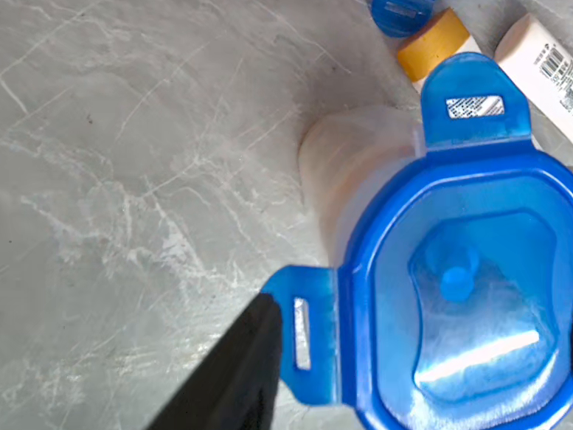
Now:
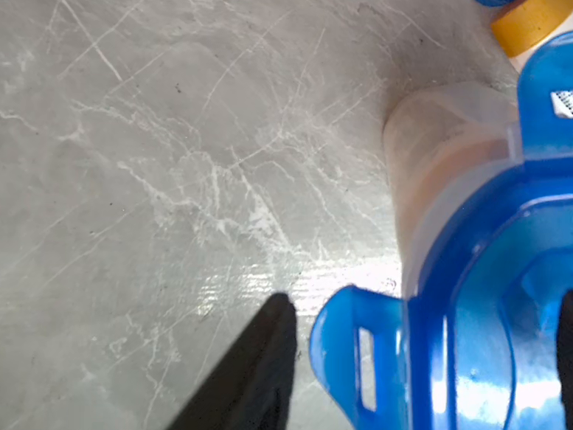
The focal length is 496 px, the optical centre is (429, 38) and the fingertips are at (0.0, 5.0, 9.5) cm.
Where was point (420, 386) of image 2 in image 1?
[347, 338]
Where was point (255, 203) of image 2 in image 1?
[169, 230]
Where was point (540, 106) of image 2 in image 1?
[438, 111]
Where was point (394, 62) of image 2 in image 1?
[308, 89]
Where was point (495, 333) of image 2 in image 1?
[406, 289]
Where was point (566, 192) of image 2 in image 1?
[457, 175]
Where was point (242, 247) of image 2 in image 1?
[155, 275]
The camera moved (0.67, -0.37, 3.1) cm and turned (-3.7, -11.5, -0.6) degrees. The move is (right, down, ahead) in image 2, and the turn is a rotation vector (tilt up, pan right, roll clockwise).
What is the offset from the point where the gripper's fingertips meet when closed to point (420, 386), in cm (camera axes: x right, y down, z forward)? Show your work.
In image 1: (347, 338)
Lens distortion: small
Corrected for the turn = (347, 338) rotated by (3.7, 11.5, 0.6) degrees = (446, 292)
Shift in y = 292 − 386 = -94 px
Pixels from centre = 292 − 38 = 254 px
Depth = (focal length × move down − pixels from centre × move ahead) / shift = (496 × (-0.37) − 254 × 3.1) / (-94) = (-183.52 − 787.4) / (-94) = -970.92 / (-94) = 10.3 cm
Right of the camera ≈ -0.2 cm
Down from the camera ≈ 6.8 cm
Offset = (right, down, depth) − fingertips = (-0.2, 6.8, 10.3) − (0.0, 5.0, 9.5) = (-0.2, 1.8, 0.8) cm
Between the fingers? no
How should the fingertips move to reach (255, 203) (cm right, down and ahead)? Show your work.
In image 1: (169, 230)
Lens distortion: small
Corrected for the turn = (169, 230) rotated by (3.7, 11.5, 0.6) degrees = (288, 179)
Shift in x = 288 − 255 = 33 px
Pixels from centre = 288 − 429 = -141 px
Depth = (focal length × move right − pixels from centre × move ahead) / shift = (496 × 0.67 − (-141) × 3.1) / 33 = (332.32 − (-437.1)) / 33 = 769.42 / 33 = 23.3 cm
Right of the camera ≈ -8.2 cm
Down from the camera ≈ 7.2 cm
Offset = (right, down, depth) − fingertips = (-8.2, 7.2, 23.3) − (0.0, 5.0, 9.5) = (-8.2, 2.2, 13.8) cm
Between the fingers? no
